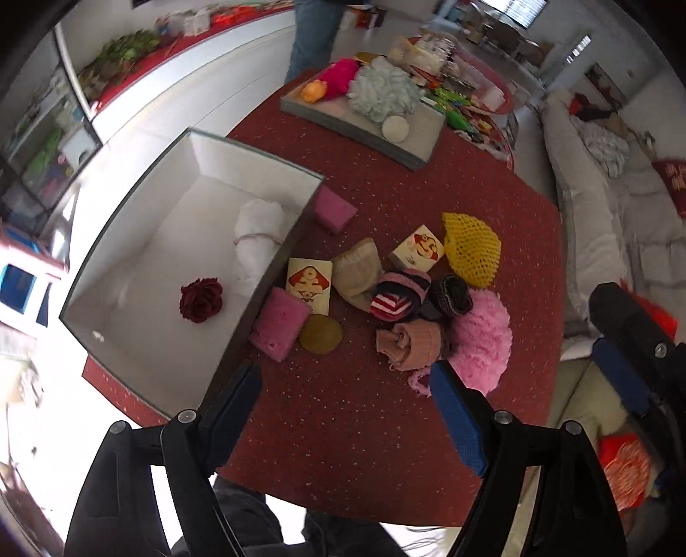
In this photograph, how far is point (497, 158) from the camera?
727mm

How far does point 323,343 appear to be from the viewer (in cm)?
30.0

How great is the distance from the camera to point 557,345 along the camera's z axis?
40.5 centimetres

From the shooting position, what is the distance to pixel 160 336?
0.870 ft

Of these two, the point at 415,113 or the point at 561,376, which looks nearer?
the point at 415,113

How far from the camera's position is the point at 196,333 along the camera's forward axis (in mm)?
278

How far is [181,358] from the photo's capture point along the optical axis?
0.870 feet

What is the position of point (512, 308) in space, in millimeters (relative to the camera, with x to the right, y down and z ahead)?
(293, 28, 397)

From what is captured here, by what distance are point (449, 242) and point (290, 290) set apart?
0.228 m

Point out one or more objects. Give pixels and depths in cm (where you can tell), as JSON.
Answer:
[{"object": "rolled white cloth", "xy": [257, 240], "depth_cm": 27.5}, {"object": "grey tray", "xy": [412, 142], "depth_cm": 43.7}, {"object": "beige sock", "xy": [358, 274], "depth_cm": 30.7}, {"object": "pink fluffy ball", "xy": [485, 339], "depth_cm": 29.2}, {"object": "yellow knitted net", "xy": [470, 249]}, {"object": "white open box", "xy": [255, 154], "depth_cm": 25.8}]

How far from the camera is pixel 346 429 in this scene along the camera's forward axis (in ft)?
0.953

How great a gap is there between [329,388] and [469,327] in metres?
0.191

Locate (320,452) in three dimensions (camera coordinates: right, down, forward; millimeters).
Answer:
(-30, 192, 276)

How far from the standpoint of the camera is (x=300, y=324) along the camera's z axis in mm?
275

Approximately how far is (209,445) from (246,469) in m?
0.263

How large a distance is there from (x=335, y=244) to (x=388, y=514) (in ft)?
1.269

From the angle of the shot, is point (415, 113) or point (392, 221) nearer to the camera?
point (392, 221)

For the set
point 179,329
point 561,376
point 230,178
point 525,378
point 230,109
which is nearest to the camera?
point 179,329
